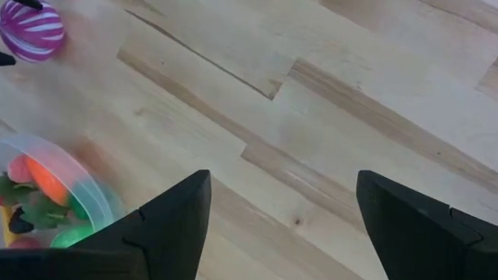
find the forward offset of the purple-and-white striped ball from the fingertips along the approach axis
18.3 cm
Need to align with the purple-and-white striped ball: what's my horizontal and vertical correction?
left: 21.8 cm, then up: 4.8 cm
